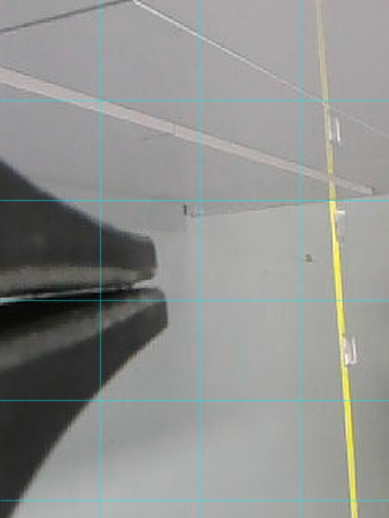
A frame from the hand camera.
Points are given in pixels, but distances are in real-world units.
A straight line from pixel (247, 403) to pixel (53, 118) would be four feet long.
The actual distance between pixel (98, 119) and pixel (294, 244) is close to five feet.
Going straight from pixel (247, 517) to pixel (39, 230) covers seven feet.
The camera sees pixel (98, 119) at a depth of three feet.
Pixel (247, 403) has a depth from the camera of seven feet.
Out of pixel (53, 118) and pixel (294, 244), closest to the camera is pixel (53, 118).
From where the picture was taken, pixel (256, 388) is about seven feet away.
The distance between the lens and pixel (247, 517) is seven feet.
